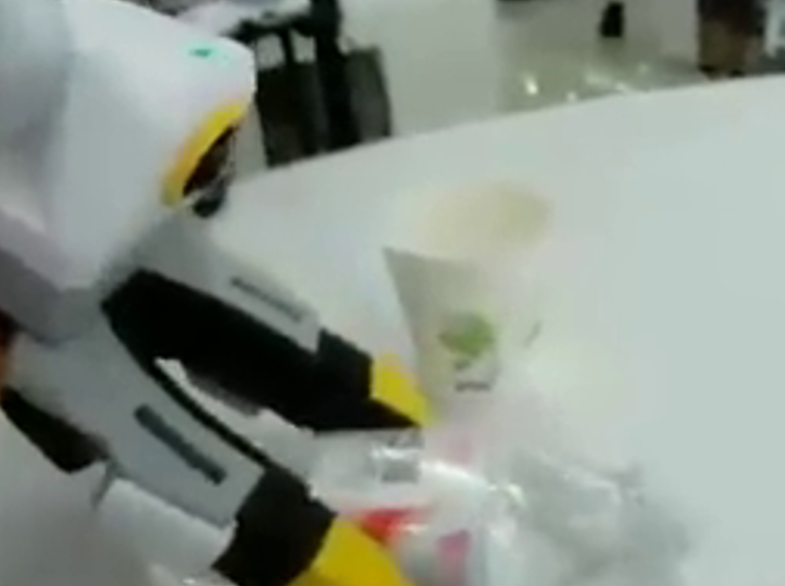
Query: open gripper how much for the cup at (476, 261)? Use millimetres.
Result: 53 mm
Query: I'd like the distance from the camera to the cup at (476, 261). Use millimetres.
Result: 232 mm
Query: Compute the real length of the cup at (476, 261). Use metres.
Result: 0.087 m
